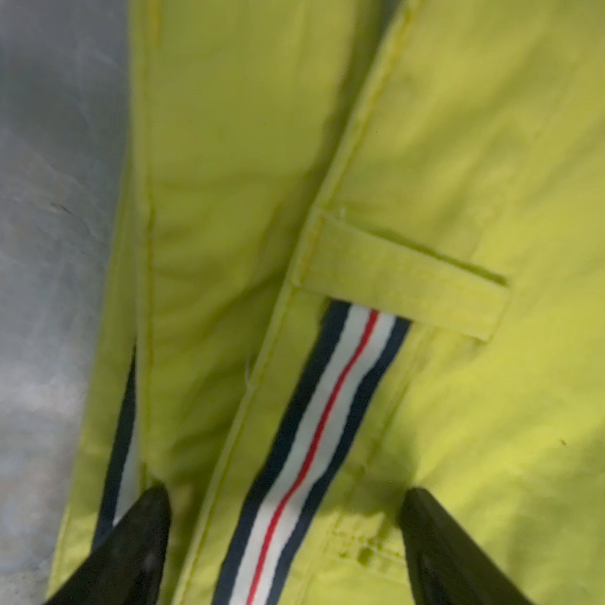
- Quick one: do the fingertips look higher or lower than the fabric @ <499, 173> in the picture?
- lower
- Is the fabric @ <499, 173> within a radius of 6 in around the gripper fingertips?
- yes
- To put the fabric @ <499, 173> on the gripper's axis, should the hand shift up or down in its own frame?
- up
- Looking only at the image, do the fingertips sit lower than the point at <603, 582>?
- no
